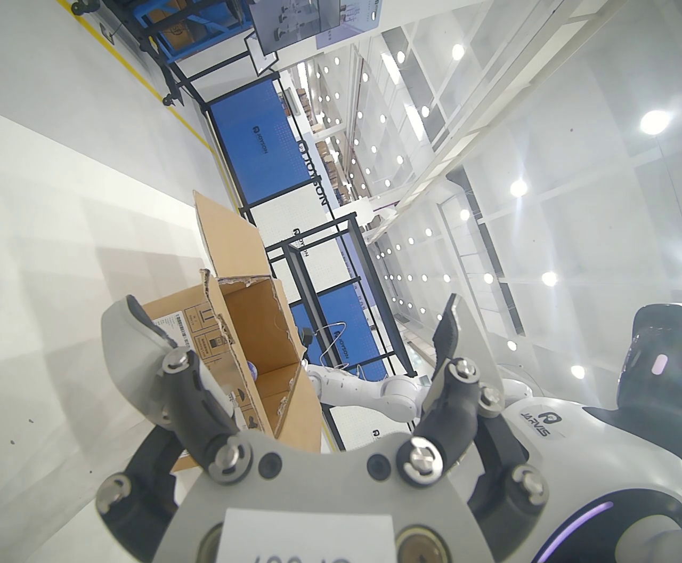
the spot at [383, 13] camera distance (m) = 2.81
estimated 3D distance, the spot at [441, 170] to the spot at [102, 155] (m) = 5.32
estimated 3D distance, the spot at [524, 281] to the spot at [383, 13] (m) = 4.59
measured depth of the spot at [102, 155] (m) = 1.29
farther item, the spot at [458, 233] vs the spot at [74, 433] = spot at [458, 233]
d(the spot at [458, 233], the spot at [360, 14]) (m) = 4.09
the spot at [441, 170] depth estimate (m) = 4.97
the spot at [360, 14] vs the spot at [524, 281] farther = spot at [524, 281]
